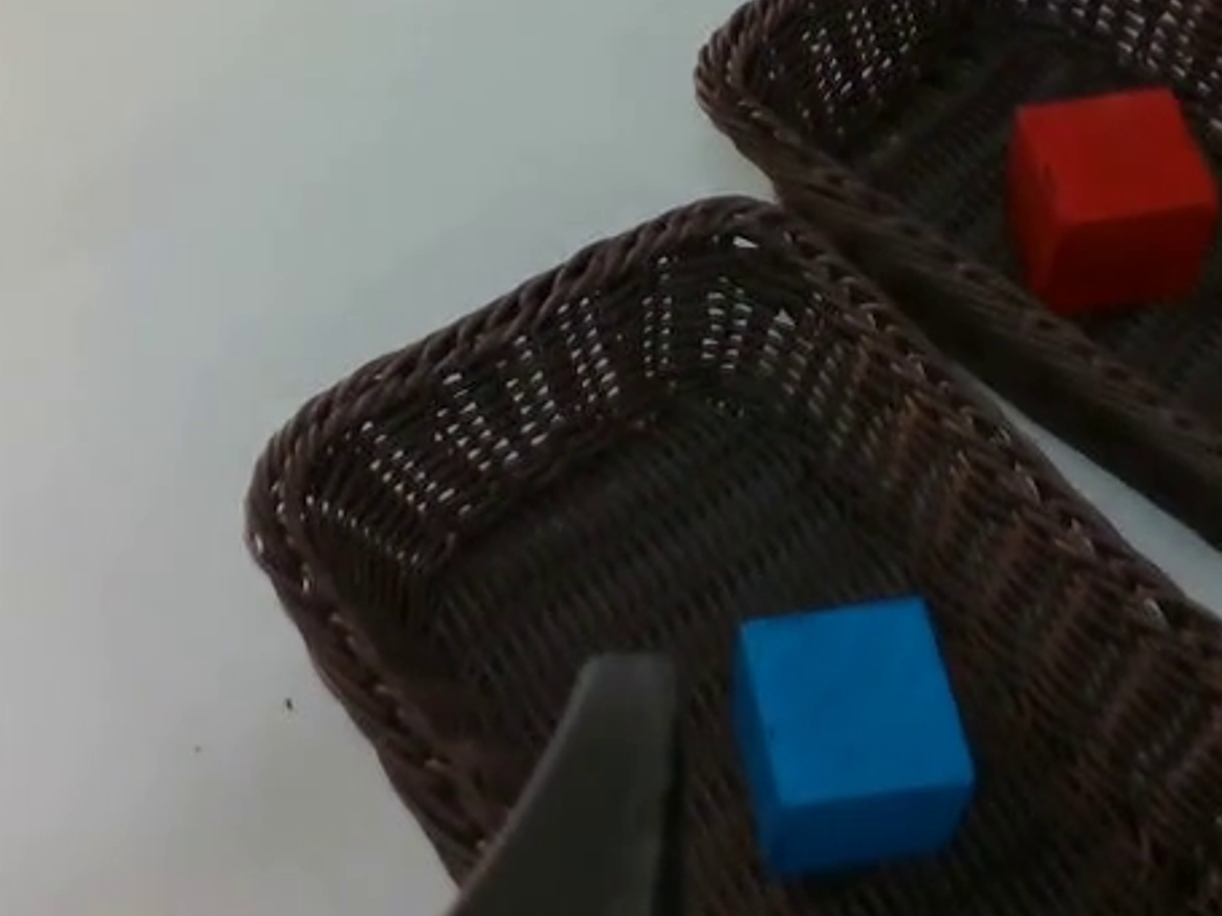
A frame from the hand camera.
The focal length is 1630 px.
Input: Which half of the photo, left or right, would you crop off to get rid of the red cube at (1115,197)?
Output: Right
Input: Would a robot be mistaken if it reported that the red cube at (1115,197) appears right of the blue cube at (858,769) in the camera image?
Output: No
